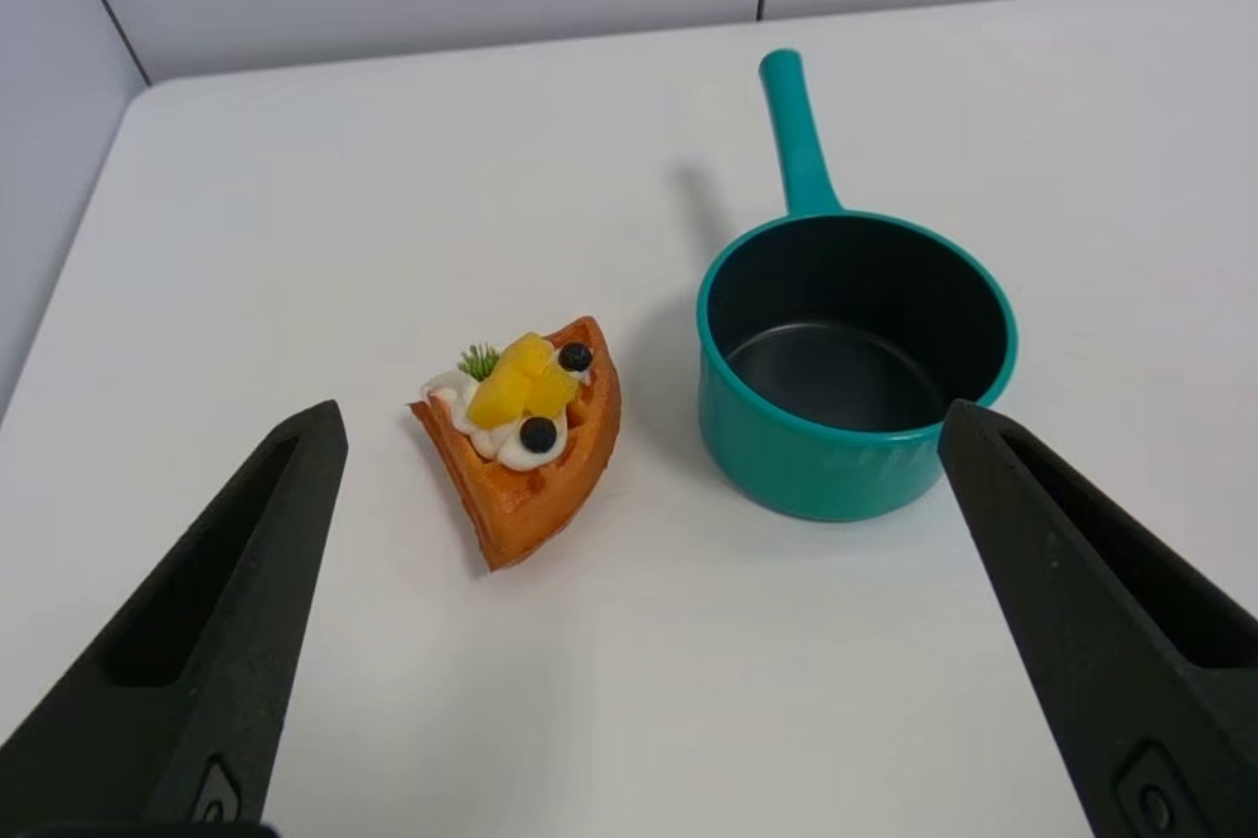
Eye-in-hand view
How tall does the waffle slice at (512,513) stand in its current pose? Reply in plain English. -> It stands 3.7 cm high.
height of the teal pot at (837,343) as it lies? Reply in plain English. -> I'd say 7.3 cm.
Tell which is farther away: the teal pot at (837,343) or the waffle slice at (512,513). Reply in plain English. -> Probably the teal pot.
